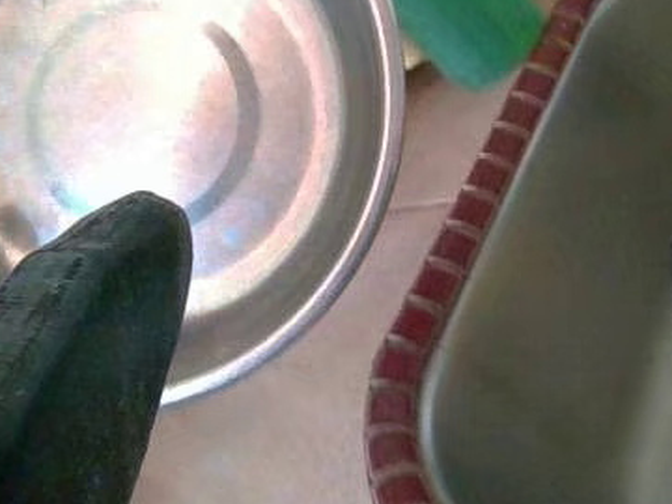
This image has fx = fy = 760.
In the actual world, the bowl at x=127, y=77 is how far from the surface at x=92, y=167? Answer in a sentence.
I'd say 2.9 centimeters.
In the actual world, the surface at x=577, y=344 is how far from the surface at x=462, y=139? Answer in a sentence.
I'd say 11.1 centimeters.
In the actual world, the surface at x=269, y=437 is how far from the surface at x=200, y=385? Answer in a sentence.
I'd say 14.3 centimeters.
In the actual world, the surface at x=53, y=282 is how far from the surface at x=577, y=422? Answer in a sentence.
I'd say 30.5 centimeters.
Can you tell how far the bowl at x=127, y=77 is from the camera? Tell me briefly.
Maybe 22.7 centimeters.
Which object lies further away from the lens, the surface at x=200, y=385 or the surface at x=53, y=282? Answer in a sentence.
It's the surface at x=200, y=385.
